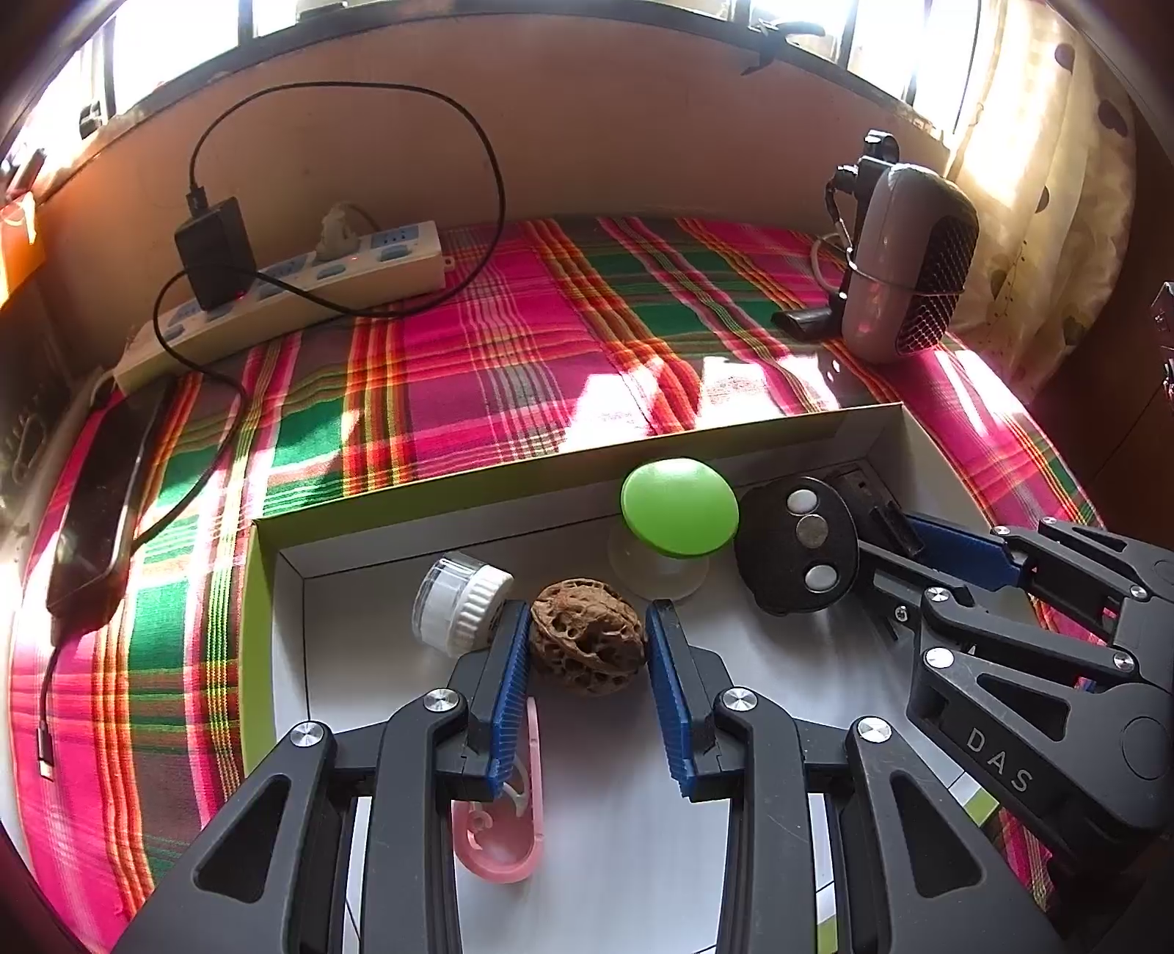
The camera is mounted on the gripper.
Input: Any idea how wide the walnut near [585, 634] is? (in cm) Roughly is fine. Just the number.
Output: 3
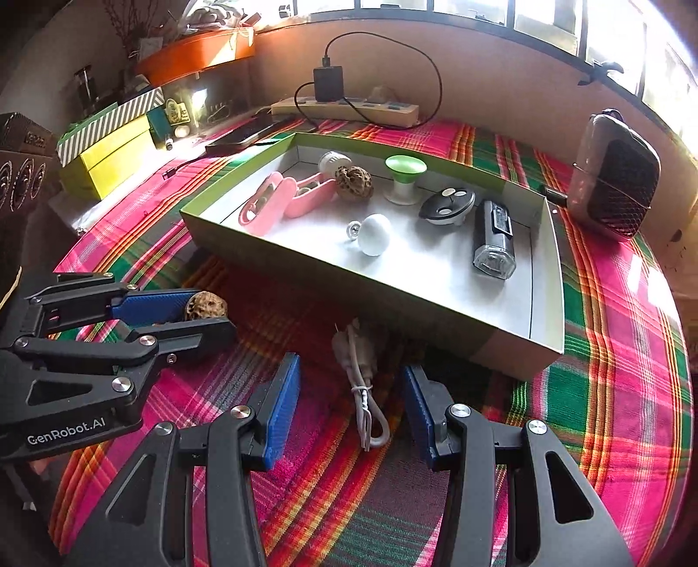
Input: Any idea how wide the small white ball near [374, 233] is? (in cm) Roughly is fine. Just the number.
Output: 2
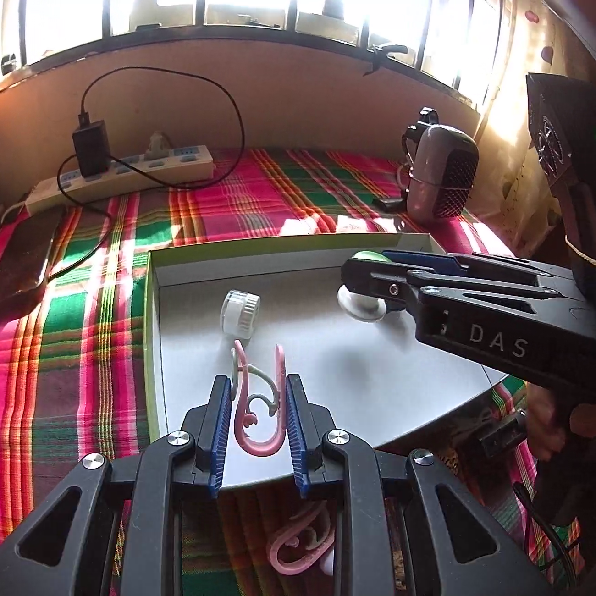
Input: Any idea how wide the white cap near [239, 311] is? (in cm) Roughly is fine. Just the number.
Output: 2
